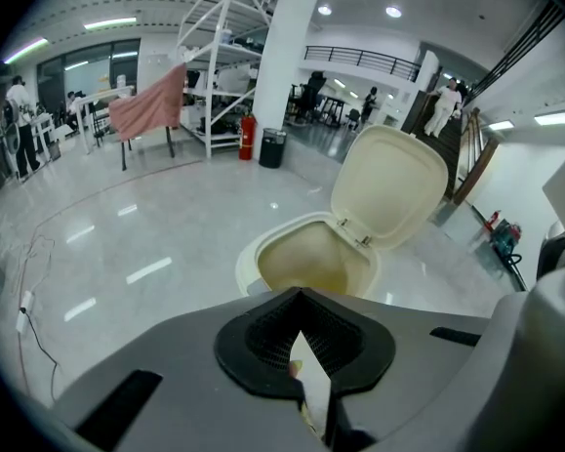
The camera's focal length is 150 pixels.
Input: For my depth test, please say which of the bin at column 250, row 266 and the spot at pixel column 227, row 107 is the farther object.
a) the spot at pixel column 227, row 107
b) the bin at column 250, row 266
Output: a) the spot at pixel column 227, row 107
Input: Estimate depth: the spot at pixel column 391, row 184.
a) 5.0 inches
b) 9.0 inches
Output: b) 9.0 inches
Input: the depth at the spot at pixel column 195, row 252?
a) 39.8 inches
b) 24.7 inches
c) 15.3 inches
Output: b) 24.7 inches
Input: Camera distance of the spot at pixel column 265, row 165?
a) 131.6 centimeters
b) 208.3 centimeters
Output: a) 131.6 centimeters
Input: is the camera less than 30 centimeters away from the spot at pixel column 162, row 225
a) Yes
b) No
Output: b) No
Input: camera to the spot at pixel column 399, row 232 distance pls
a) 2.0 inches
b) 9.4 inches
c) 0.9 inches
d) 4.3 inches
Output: b) 9.4 inches
